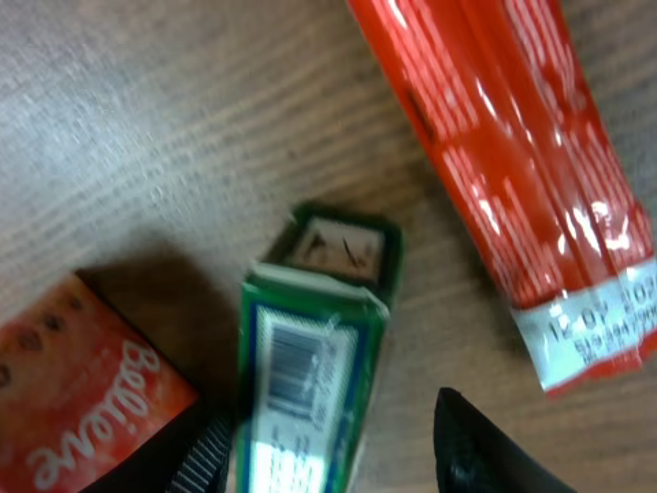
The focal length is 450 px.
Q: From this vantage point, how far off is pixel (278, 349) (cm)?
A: Close to 8.1 centimeters.
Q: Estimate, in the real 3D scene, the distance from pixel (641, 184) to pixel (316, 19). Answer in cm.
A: ~7.2 centimeters
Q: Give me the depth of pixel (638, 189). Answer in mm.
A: Estimated at 88 millimeters.
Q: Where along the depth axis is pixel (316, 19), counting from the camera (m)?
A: The camera is 0.083 meters from pixel (316, 19).
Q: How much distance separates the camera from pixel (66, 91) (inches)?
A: Somewhere near 3.9 inches.
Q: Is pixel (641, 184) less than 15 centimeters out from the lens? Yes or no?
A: yes
